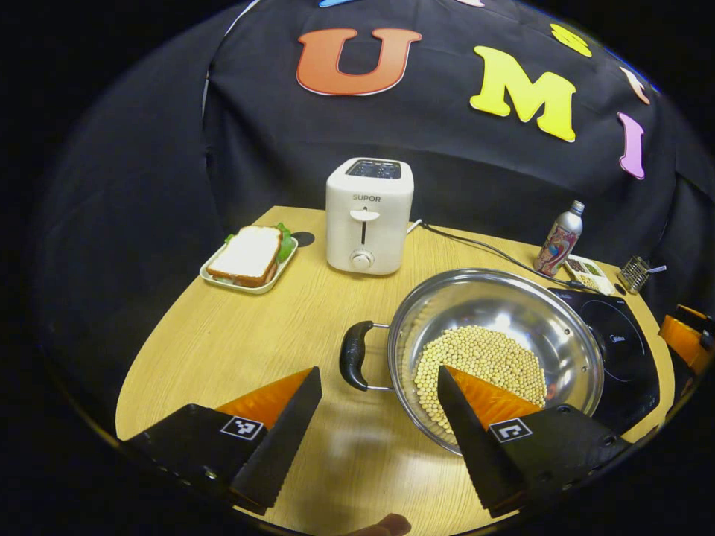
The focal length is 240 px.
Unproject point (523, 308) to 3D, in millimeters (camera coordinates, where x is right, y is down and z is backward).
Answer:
(219, 61, -256)

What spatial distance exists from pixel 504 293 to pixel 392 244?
6.69 inches

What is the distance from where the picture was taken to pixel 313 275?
358mm

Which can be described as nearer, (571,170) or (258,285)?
(258,285)

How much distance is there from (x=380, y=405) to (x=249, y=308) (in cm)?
21.3

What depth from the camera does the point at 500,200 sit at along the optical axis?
0.557 meters

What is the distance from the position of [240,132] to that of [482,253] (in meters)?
0.698

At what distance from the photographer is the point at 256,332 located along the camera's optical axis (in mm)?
265

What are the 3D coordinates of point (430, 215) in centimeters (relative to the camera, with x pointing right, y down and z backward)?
(19.9, -16.6, -61.9)

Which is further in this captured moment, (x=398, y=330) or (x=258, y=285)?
(x=258, y=285)

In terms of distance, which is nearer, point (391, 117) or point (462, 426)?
point (462, 426)

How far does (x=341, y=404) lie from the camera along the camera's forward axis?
199 mm

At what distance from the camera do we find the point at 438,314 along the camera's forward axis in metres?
0.267

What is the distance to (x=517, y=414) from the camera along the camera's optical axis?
0.070m

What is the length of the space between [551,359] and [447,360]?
150mm

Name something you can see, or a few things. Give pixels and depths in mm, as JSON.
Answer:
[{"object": "bench", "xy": [248, 335], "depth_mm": 260}, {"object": "pot", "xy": [494, 350], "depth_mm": 250}]

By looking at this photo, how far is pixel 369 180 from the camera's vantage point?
0.297m

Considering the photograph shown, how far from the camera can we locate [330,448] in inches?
6.20
